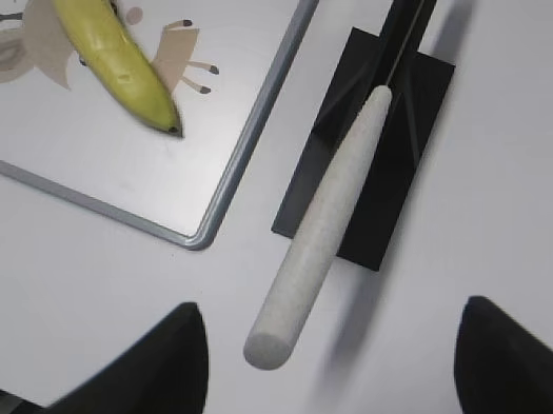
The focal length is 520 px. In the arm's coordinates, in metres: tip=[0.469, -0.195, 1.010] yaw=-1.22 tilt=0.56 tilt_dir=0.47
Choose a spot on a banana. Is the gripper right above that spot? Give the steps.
Banana: pixel (95, 31)
Where the gripper would land: (352, 316)
Gap right in the picture ≈ -0.158 m
Gap up in the picture ≈ 0.179 m
Picture right, in the arm's axes = (cos(yaw), sin(yaw)) = (cos(-1.22), sin(-1.22)) = (0.344, -0.939)
Picture up, in the arm's axes = (-sin(yaw), cos(yaw)) = (0.939, 0.344)
Move = gap right × picture right + gap up × picture up = -0.158 × (0.344, -0.939) + 0.179 × (0.939, 0.344) = (0.114, 0.210) m
Target = tip + move = (0.469, -0.195) + (0.114, 0.210) = (0.583, 0.015) m
Length of the move = √(0.114² + 0.210²) = 0.239 m
Lined up (within 0.02 m)? 0.239 ≥ 0.02, so no
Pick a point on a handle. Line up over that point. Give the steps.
Handle: pixel (300, 276)
Where the gripper would land: (352, 316)
Gap right in the picture ≈ -0.017 m
Gap up in the picture ≈ 0.020 m
Picture right, in the arm's axes = (cos(yaw), sin(yaw)) = (cos(-1.22), sin(-1.22)) = (0.344, -0.939)
Picture up, in the arm's axes = (-sin(yaw), cos(yaw)) = (0.939, 0.344)
Move = gap right × picture right + gap up × picture up = -0.017 × (0.344, -0.939) + 0.020 × (0.939, 0.344) = (0.013, 0.023) m
Target = tip + move = (0.469, -0.195) + (0.013, 0.023) = (0.482, -0.172) m
Length of the move = √(0.013² + 0.023²) = 0.026 m
Lined up already (within 0.02 m)? 0.026 ≥ 0.02, so no
